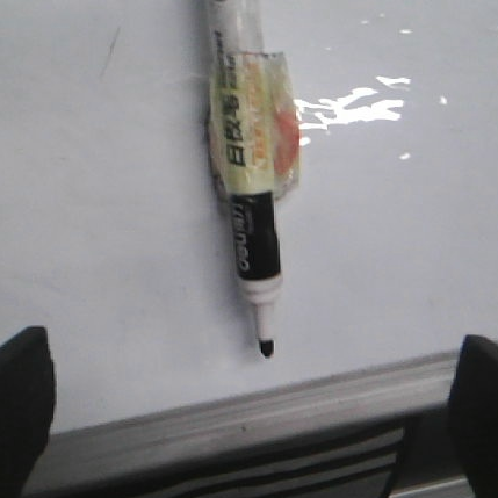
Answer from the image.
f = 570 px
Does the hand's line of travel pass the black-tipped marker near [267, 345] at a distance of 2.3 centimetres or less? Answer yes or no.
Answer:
no
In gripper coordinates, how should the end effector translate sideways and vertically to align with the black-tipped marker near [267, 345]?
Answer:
right by 0.2 inches and down by 1.5 inches
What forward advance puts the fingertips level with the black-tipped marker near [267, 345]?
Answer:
about 2.6 inches
